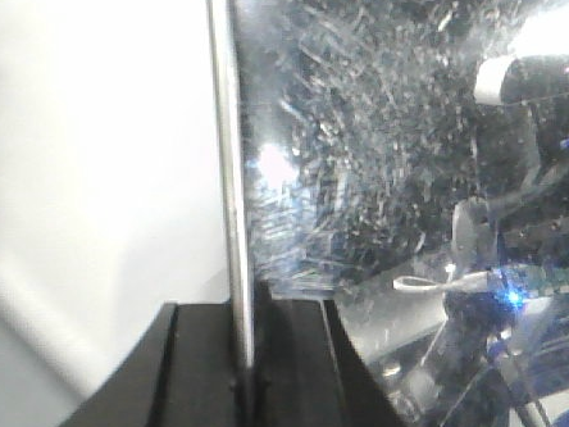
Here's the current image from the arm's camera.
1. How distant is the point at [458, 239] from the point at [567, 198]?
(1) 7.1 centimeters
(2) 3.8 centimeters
2
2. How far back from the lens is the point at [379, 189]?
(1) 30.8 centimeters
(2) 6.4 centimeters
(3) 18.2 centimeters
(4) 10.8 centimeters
3
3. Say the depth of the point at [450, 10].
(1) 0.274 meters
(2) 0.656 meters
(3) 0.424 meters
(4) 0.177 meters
4
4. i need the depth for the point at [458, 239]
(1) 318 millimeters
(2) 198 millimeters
2
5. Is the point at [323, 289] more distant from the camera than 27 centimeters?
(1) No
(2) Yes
1
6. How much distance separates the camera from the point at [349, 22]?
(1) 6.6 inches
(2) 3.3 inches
1
